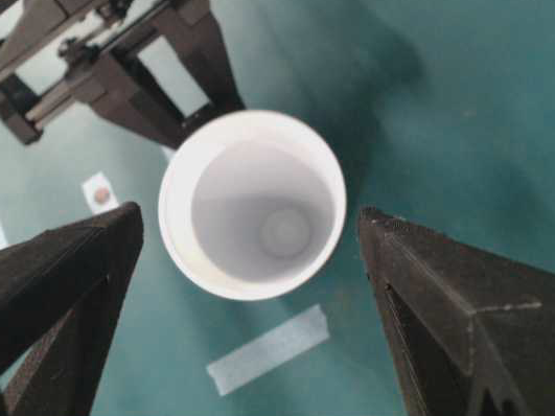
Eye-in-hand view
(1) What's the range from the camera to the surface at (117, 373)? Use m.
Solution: 0.39 meters
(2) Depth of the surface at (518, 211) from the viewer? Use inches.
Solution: 14 inches
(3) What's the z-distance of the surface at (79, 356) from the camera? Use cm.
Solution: 13 centimeters
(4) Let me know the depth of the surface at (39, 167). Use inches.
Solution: 17 inches
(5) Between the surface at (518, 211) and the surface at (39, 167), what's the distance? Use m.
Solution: 0.29 meters
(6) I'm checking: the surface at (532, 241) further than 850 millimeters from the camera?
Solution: No
